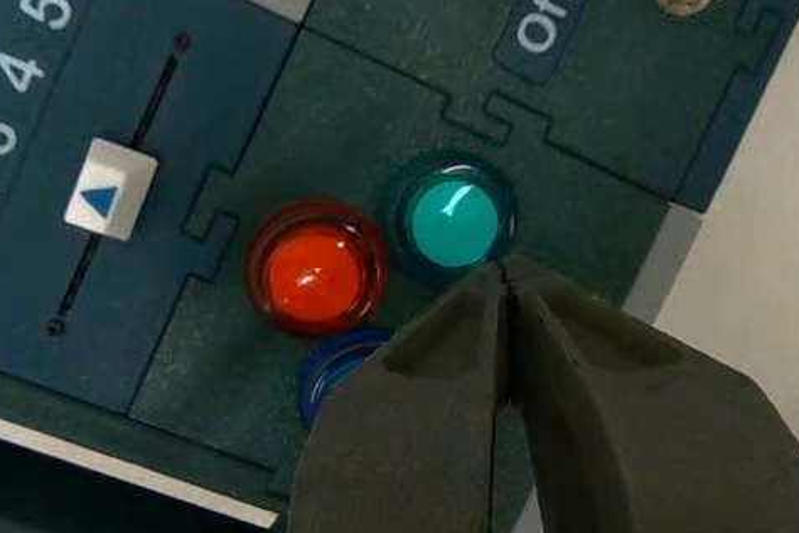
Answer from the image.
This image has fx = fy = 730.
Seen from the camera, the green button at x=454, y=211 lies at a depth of 16.8 cm.
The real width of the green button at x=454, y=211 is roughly 2.1 cm.
